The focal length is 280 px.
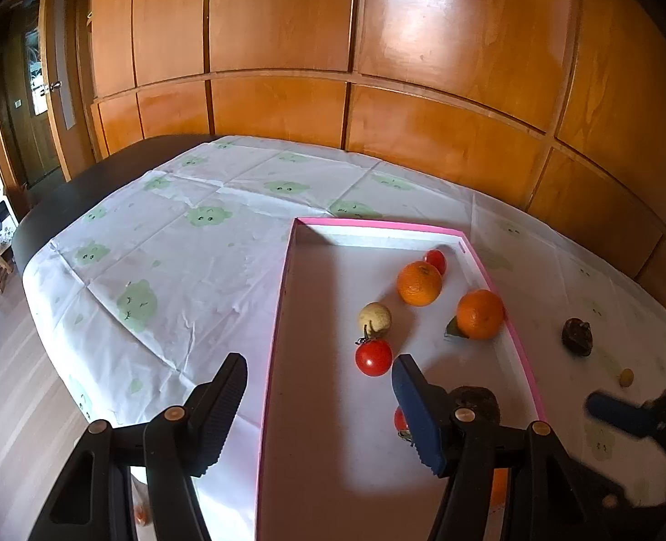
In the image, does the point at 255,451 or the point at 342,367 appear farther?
the point at 342,367

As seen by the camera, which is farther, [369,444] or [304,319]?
[304,319]

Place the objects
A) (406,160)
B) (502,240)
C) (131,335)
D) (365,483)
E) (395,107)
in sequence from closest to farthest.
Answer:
(365,483), (131,335), (502,240), (395,107), (406,160)

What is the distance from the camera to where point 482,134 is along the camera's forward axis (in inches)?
16.04

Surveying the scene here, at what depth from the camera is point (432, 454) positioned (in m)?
0.066

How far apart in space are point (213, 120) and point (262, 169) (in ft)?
1.160

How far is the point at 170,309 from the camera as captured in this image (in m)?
0.214

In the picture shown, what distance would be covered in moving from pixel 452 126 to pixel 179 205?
1.539 ft

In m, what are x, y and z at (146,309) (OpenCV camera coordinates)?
(-0.168, 0.034, 0.211)

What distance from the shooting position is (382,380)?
7.30 inches

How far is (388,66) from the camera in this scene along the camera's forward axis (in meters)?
0.400

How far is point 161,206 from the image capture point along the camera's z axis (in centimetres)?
34.2

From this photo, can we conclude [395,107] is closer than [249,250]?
No

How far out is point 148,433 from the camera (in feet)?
0.183

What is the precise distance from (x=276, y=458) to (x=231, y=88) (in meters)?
0.711

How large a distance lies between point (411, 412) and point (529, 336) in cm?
22.2

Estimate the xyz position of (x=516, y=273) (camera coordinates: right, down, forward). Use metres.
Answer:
(0.230, 0.001, 0.298)

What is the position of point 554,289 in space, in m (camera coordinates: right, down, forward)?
(0.295, 0.021, 0.287)

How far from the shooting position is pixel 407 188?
0.416 meters

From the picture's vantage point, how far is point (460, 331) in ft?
0.711

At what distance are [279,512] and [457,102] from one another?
0.573 metres

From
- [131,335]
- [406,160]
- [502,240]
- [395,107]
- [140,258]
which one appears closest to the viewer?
[131,335]

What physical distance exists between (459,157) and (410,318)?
14.92 inches
